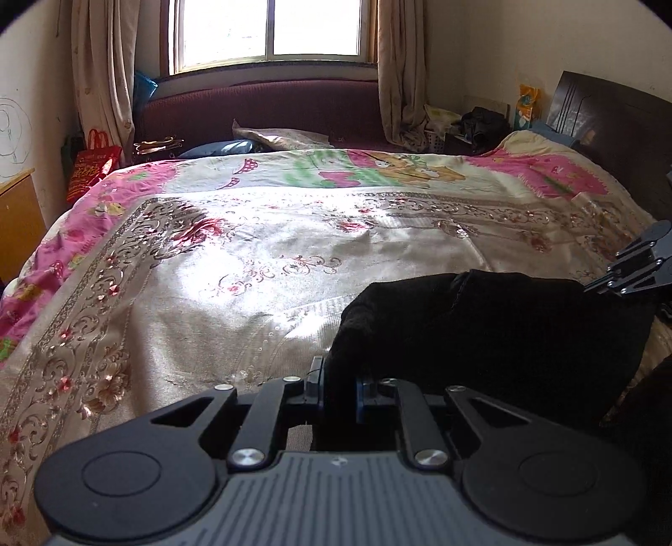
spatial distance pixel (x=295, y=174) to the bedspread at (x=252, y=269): 501 mm
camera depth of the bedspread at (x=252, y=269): 413 mm
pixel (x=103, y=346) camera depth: 296 mm
